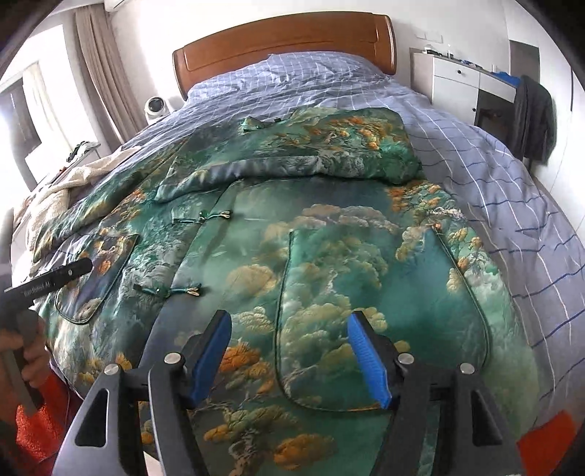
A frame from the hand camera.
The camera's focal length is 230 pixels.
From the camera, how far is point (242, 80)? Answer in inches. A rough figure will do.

Point (242, 80) appears at a camera distance of 45 inches.

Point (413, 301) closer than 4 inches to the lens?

No

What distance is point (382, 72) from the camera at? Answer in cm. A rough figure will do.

The distance from the camera to point (382, 72) is 118 centimeters.

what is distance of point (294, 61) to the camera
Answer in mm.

The camera sees point (294, 61) at a depth of 1054 millimeters.

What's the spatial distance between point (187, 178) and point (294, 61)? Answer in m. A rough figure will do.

Taking depth into account, point (187, 178) and point (294, 61) are 1.38 meters apart.

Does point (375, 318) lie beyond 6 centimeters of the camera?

Yes

